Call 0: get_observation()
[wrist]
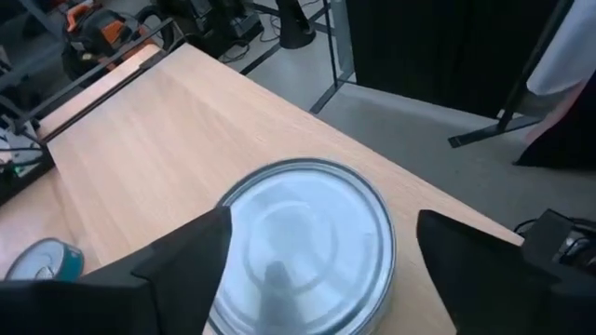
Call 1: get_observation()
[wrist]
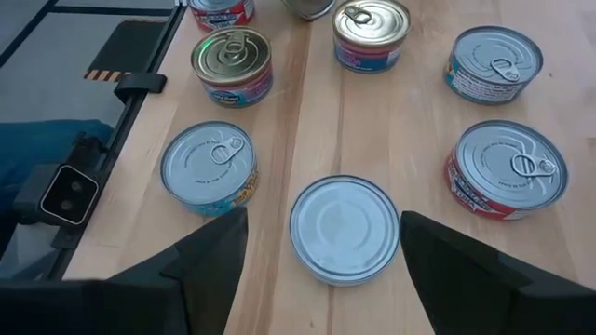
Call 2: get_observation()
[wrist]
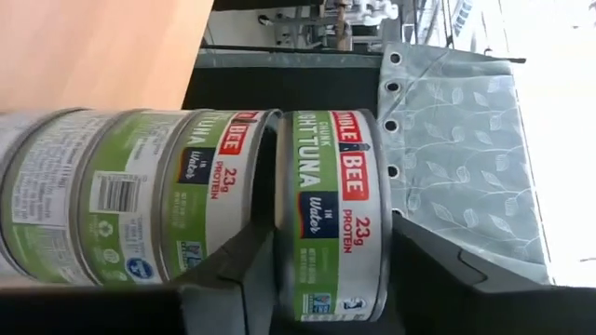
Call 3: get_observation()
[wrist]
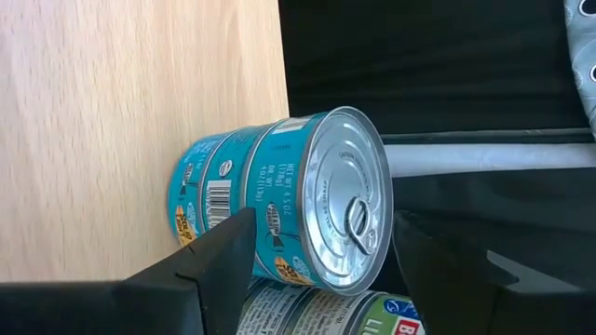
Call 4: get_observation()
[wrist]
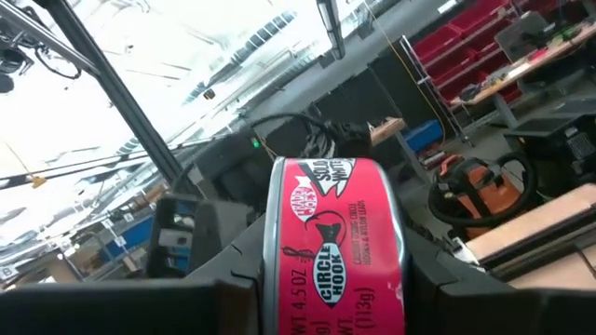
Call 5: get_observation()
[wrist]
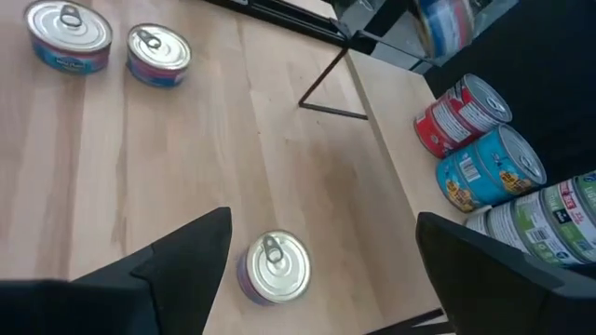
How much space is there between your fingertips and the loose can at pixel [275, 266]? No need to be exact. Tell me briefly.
It measures 26 cm.
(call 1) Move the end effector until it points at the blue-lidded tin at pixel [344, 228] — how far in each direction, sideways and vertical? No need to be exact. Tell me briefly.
2 cm right and 7 cm down.
